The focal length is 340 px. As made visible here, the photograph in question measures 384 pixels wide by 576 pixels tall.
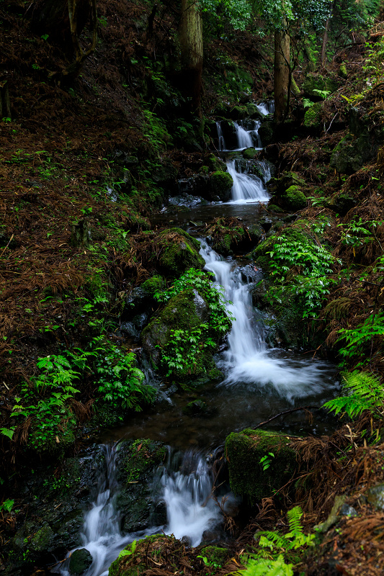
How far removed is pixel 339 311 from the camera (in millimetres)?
5172

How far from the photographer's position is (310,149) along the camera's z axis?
1112 cm

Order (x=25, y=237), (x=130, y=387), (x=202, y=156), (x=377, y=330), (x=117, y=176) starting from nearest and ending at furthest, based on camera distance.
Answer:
(x=377, y=330) < (x=130, y=387) < (x=25, y=237) < (x=117, y=176) < (x=202, y=156)

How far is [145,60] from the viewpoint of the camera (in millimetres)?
13656

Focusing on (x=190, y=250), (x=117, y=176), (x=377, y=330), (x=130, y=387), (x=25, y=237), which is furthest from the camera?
(x=117, y=176)

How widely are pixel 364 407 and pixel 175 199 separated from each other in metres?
9.47

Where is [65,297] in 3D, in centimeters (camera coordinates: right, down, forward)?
(-183, 14, 496)

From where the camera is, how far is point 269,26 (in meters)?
10.0

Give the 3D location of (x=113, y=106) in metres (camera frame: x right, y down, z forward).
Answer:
(-2.58, -5.95, 11.20)

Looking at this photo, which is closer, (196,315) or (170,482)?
(170,482)

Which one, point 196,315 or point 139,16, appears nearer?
point 196,315

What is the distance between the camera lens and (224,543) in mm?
2871

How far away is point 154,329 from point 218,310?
1276mm

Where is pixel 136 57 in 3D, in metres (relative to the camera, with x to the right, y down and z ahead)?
(-2.18, -9.08, 13.43)

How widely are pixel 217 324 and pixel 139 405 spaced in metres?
2.04

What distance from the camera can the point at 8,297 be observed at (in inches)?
180

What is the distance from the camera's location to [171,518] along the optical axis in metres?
3.59

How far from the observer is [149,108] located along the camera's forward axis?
1272 centimetres

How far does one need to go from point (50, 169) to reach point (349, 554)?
8.18 m

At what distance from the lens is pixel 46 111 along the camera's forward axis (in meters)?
9.02

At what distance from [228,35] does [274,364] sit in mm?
20376

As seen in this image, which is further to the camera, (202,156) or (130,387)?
(202,156)

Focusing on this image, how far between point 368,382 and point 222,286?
161 inches
